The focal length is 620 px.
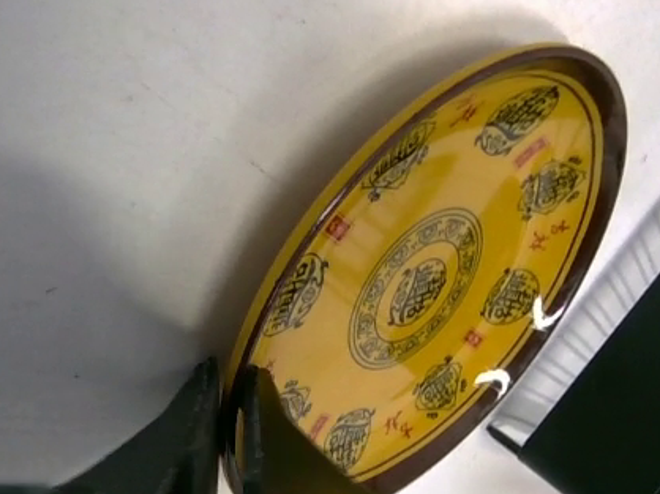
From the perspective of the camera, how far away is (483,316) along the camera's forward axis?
21.9cm

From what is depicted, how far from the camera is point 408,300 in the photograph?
18.5 cm

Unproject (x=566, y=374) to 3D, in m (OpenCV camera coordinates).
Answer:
(0.124, 0.068, 0.336)

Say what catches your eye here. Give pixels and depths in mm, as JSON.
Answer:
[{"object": "plate", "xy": [450, 261], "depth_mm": 190}]

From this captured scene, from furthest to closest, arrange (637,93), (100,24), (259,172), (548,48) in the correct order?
(637,93) → (548,48) → (259,172) → (100,24)

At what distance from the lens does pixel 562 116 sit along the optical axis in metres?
0.181

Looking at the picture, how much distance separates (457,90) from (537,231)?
0.275 ft

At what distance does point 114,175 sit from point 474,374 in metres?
0.164

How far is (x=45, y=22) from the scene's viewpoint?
8.8 cm

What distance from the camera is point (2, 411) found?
0.112m

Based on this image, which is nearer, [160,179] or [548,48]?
[160,179]

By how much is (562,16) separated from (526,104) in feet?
0.089

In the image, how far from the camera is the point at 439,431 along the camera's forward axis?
0.231 m

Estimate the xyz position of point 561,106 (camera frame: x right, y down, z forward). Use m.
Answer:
(0.061, -0.037, 0.177)

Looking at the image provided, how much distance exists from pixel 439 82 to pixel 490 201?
0.046 m

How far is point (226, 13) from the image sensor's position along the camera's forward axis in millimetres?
107

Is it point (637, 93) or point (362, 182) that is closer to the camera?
point (362, 182)

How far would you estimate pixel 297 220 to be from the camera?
5.65 inches
